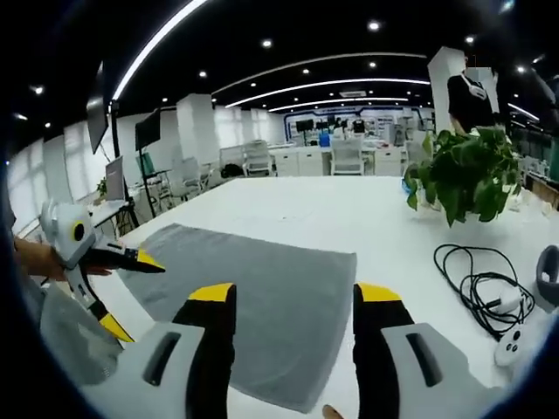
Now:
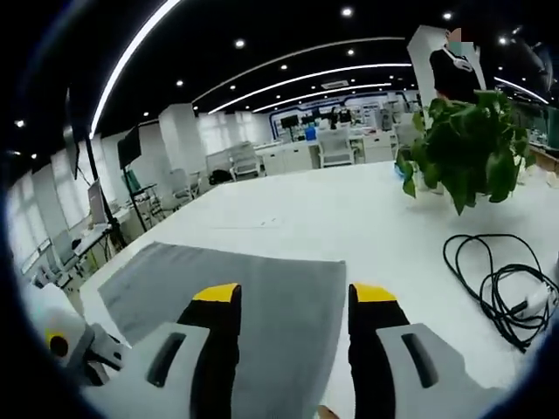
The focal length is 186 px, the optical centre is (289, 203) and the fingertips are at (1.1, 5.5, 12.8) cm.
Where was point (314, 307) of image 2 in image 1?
[326, 294]
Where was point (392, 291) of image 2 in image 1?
[396, 291]
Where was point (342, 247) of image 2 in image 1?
[353, 244]
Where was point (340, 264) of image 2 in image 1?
[352, 255]
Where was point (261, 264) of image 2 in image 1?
[281, 250]
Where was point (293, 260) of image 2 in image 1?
[312, 250]
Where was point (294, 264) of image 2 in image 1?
[312, 253]
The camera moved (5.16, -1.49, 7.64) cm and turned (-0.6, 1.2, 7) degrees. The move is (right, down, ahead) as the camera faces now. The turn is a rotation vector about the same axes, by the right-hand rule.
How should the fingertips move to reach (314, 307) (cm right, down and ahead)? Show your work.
Same point in image 1: (326, 294)
Lens distortion: too large to triangulate
Estimated depth ≈ 24.3 cm
Right of the camera ≈ 3.8 cm
Down from the camera ≈ 15.5 cm
Offset = (right, down, depth) − fingertips = (3.8, 15.5, 24.3) − (1.1, 5.5, 12.8) = (2.7, 10.0, 11.5) cm
Between the fingers? no
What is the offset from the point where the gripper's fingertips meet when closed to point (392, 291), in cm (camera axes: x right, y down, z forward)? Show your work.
Same point in image 1: (396, 291)
Lens distortion: too large to triangulate
Estimated depth ≈ 22.5 cm
Right of the camera ≈ 15.6 cm
Down from the camera ≈ 13.3 cm
Offset = (right, down, depth) − fingertips = (15.6, 13.3, 22.5) − (1.1, 5.5, 12.8) = (14.5, 7.8, 9.7) cm
Between the fingers? no
